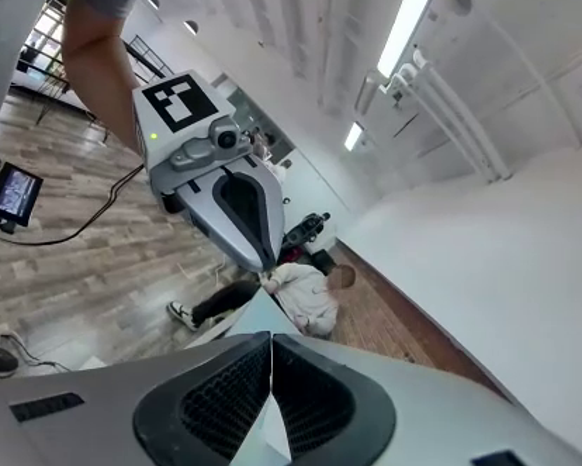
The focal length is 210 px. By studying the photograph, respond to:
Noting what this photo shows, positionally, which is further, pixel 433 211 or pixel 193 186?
pixel 433 211

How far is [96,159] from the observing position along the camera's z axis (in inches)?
62.53

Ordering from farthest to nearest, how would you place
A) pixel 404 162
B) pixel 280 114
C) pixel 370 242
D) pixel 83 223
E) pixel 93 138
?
pixel 280 114 > pixel 404 162 > pixel 370 242 > pixel 93 138 > pixel 83 223

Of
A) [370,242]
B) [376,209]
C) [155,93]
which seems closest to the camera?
[155,93]

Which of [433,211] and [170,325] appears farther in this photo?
[433,211]

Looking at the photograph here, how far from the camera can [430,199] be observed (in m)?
2.57

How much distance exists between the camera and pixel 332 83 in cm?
398.5

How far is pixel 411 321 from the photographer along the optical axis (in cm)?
128.3

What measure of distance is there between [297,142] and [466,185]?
417.7 cm

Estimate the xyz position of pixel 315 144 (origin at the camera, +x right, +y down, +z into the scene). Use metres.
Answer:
(0.669, -2.314, 5.304)

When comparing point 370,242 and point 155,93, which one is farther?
point 370,242

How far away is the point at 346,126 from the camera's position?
4.94 meters

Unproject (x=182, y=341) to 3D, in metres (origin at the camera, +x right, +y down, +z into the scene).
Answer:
(-0.767, 0.788, 1.315)

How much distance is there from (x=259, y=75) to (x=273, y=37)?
1141 millimetres

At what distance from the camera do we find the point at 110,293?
3.455ft

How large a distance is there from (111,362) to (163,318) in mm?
526

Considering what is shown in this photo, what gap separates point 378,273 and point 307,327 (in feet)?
2.90

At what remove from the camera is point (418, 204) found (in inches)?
109.45

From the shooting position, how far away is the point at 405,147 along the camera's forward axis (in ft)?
10.28

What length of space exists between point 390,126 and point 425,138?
560 mm

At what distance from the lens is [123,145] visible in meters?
2.19

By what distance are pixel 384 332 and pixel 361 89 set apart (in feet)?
9.16

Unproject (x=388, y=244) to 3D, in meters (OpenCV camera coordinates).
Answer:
(1.158, 0.136, 2.427)
